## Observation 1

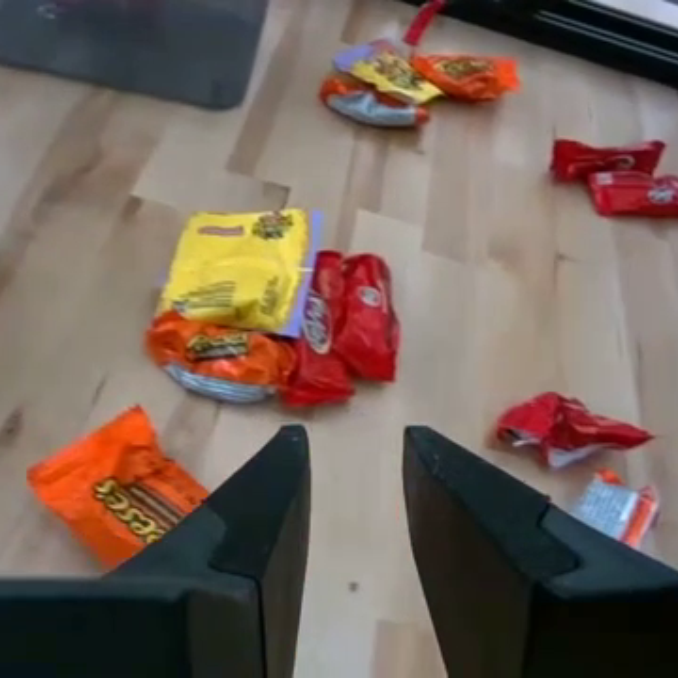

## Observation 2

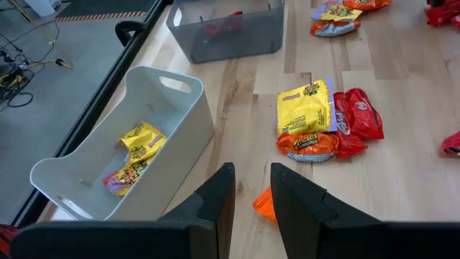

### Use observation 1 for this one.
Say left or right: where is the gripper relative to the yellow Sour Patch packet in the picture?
right

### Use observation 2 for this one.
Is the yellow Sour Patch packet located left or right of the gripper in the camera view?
right

